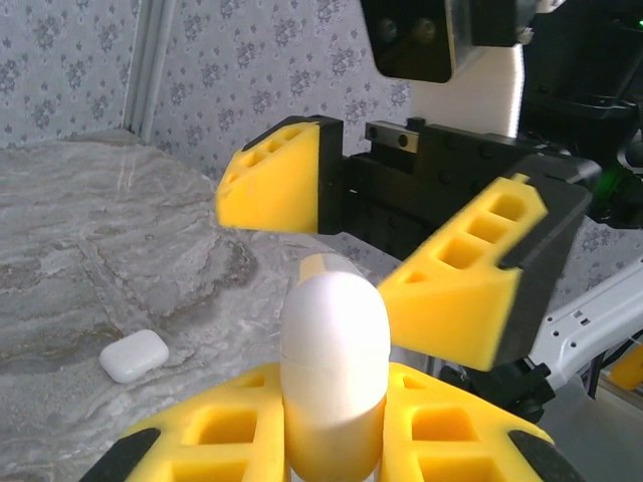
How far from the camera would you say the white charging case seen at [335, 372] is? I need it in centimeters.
6.8 cm
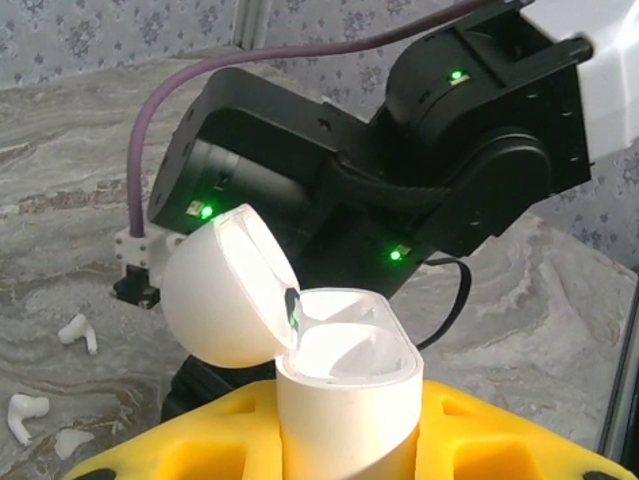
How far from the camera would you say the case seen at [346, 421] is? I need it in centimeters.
6.9 cm
